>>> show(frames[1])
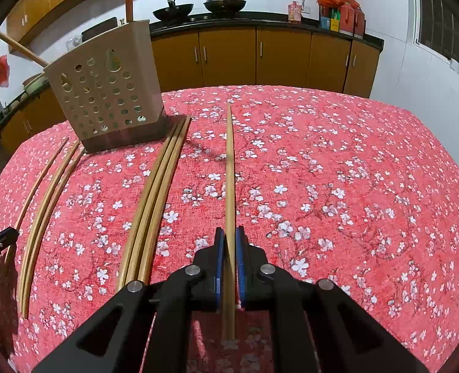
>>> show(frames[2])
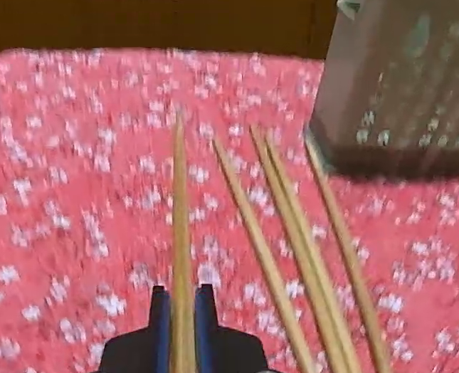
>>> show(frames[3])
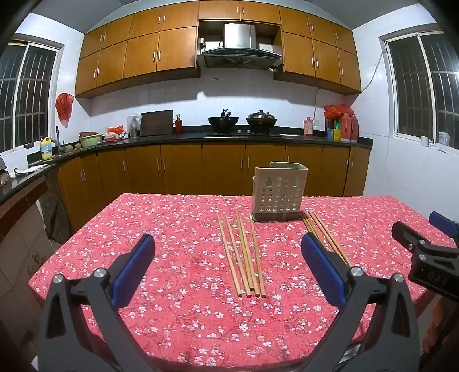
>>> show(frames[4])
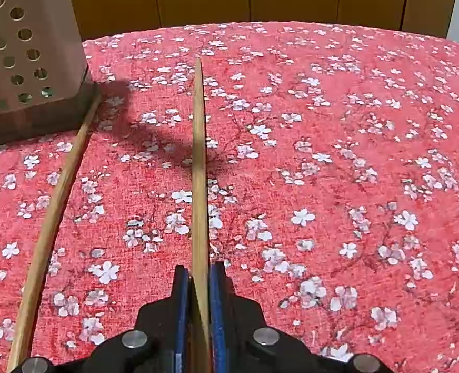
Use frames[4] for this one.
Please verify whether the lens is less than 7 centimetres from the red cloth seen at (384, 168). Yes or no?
No
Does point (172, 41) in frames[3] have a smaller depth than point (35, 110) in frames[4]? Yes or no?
No
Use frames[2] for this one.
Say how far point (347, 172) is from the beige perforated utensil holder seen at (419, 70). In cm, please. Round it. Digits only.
9
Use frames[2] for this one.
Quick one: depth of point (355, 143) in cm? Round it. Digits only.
28
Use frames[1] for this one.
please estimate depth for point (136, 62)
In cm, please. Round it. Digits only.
14
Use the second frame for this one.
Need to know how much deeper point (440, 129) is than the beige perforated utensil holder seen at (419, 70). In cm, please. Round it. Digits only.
4
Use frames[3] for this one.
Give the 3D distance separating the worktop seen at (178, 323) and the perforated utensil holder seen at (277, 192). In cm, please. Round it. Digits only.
36
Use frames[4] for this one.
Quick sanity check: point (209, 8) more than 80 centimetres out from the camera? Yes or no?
Yes
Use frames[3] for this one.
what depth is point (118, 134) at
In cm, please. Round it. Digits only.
185
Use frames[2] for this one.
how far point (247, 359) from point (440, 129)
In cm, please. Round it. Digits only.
26
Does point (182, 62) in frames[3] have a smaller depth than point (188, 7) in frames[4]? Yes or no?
No
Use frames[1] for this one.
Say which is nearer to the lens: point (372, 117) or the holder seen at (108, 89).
holder seen at (108, 89)
